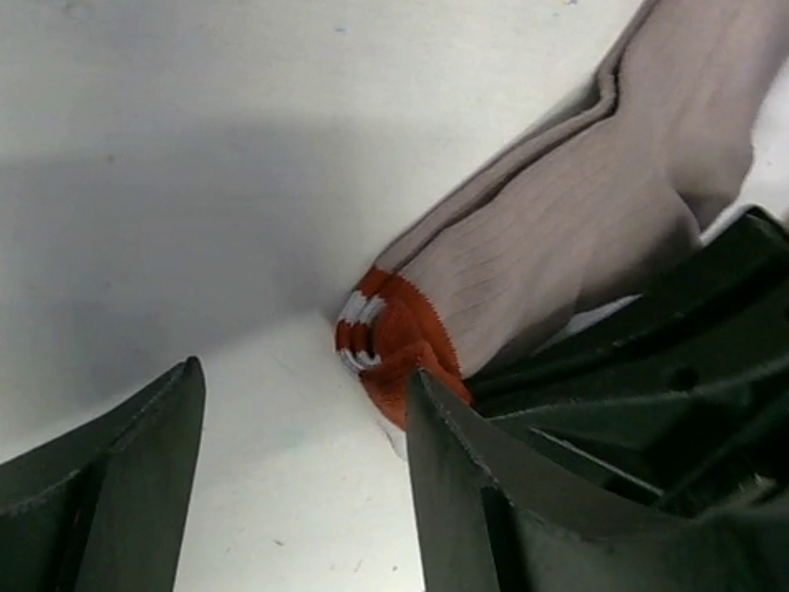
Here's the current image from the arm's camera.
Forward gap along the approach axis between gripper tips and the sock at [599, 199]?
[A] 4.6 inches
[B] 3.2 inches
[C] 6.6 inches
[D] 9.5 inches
[B] 3.2 inches

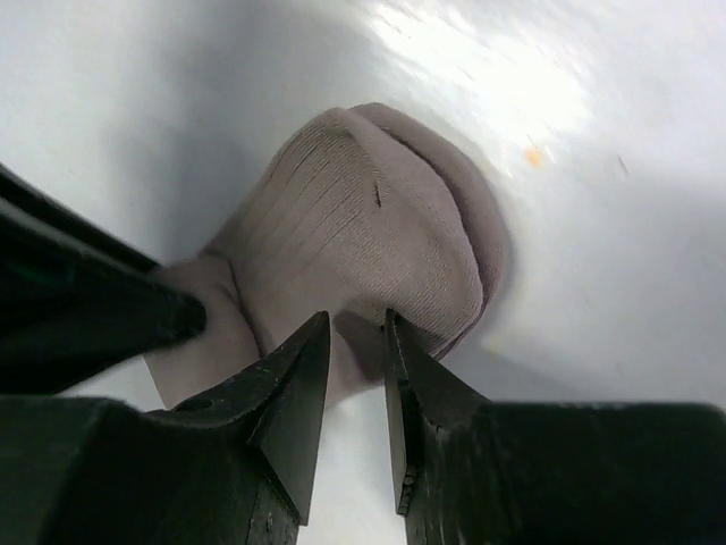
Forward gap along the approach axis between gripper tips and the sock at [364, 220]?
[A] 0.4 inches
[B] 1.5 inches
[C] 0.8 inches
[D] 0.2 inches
[C] 0.8 inches

